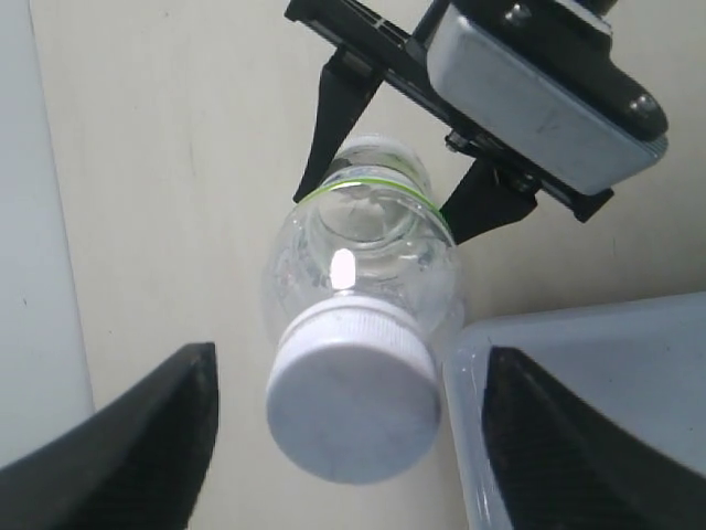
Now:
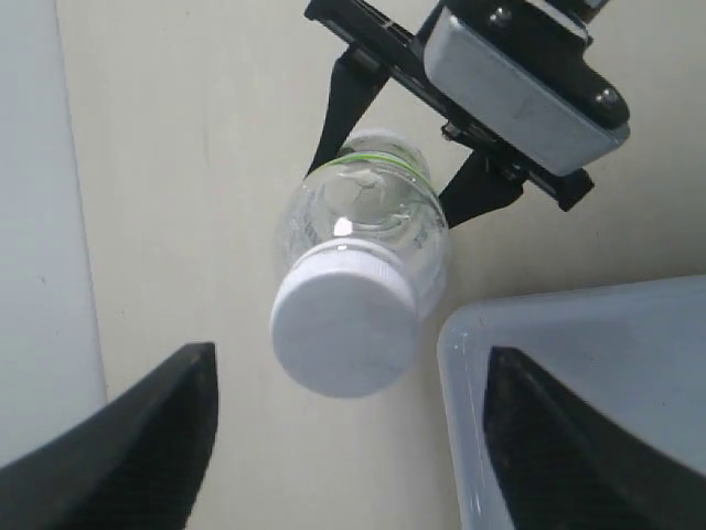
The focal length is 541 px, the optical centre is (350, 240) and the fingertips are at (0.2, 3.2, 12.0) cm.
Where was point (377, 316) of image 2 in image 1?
[389, 392]
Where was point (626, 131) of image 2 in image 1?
[663, 143]
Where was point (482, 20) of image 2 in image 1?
[496, 19]
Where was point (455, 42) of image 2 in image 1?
[465, 46]
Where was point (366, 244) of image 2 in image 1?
[373, 303]
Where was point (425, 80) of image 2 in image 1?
[427, 87]
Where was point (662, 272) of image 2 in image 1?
[689, 286]
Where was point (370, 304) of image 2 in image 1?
[379, 378]
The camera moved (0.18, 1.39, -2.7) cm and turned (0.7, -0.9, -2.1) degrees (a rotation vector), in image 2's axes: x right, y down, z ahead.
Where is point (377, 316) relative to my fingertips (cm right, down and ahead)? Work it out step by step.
Same point in image 1: (389, 392)
Lens distortion: small
Without the rotation = (389, 392) rotated by (-0.7, 0.9, 2.1) degrees = (392, 401)
Disparity in y = 401 − 316 = 85 px
Pixels from centre = 401 − 240 = 161 px
Depth = (focal length × move down − pixels from centre × move ahead) / disparity = (541 × 1.39 − 161 × (-2.7)) / 85 = (751.99 − (-434.7)) / 85 = 1186.69 / 85 = 14.0 cm
Right of the camera = (x − centre x) × depth / focal length = (377 − 350) × 14.0 / 541 = 0.7 cm
Down from the camera = (y − centre y) × depth / focal length = (316 − 240) × 14.0 / 541 = 2.0 cm
Offset = (right, down, depth) − fingertips = (0.7, 2.0, 14.0) − (0.2, 3.2, 12.0) = (0.5, -1.2, 2.0) cm
Between the fingers? no
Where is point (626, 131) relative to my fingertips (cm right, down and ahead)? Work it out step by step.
Same point in image 1: (663, 143)
Lens distortion: small
Without the rotation = (663, 143) rotated by (-0.7, 0.9, 2.1) degrees = (677, 161)
Disparity in x = 677 − 626 = 51 px
Pixels from centre = 677 − 350 = 327 px
Depth = (focal length × move right − pixels from centre × move ahead) / disparity = (541 × 0.18 − 327 × (-2.7)) / 51 = (97.38 − (-882.9)) / 51 = 980.28 / 51 = 19.2 cm
Right of the camera ≈ 9.6 cm
Down from the camera ≈ -3.8 cm
Offset = (right, down, depth) − fingertips = (9.6, -3.8, 19.2) − (0.2, 3.2, 12.0) = (9.4, -7.0, 7.2) cm
Between the fingers? no
